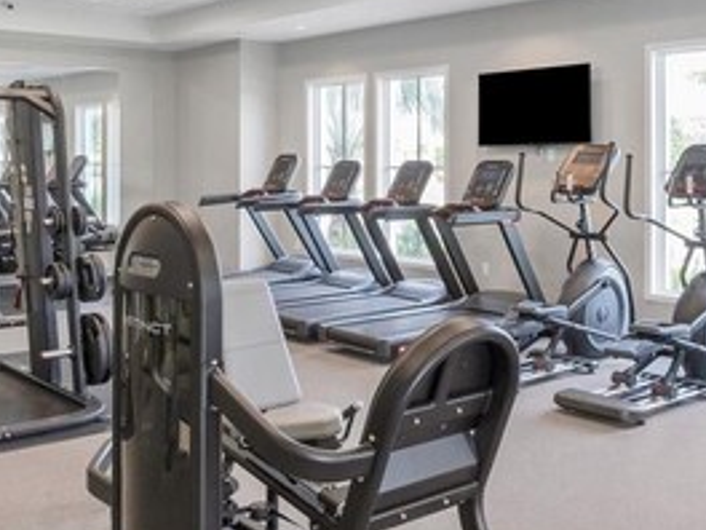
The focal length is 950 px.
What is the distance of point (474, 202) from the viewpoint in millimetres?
7285

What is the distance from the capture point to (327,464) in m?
2.51

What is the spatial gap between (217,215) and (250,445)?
868cm

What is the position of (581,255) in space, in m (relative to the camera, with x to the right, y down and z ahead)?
(1.83, -0.10, 7.87)

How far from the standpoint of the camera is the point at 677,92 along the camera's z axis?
737 centimetres

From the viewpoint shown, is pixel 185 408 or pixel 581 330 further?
pixel 581 330

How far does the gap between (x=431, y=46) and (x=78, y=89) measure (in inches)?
312

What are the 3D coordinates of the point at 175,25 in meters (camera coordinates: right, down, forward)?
(-2.02, -2.72, 10.44)

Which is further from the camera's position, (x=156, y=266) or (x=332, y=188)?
(x=332, y=188)

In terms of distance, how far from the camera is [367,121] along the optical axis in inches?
390

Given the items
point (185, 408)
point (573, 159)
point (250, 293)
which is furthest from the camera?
point (573, 159)

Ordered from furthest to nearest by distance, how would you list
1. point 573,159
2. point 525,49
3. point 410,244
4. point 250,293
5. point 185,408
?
1. point 410,244
2. point 525,49
3. point 573,159
4. point 250,293
5. point 185,408

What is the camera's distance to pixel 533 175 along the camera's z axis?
832 cm

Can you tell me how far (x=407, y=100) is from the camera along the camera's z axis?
9.61 meters

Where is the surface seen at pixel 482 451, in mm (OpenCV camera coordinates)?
(369, 528, 2882)

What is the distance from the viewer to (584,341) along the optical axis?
6460 mm

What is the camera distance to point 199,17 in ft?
33.1

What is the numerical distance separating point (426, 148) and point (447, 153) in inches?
16.2

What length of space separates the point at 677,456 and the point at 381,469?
2.59m

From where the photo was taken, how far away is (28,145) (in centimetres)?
559

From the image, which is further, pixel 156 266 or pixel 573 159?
pixel 573 159

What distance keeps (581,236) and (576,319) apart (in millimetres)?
671

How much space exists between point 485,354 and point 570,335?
3.90 m
